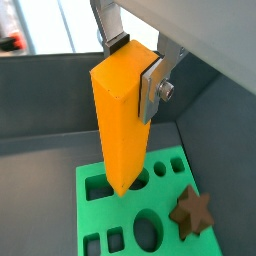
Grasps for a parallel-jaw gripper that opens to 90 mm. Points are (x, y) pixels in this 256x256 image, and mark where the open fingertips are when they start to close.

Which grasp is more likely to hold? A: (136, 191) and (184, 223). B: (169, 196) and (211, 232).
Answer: B

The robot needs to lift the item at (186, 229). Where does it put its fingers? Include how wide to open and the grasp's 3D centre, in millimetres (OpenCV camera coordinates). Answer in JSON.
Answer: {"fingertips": [[174, 188], [205, 242]], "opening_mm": 76, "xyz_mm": [108, 109, 262]}

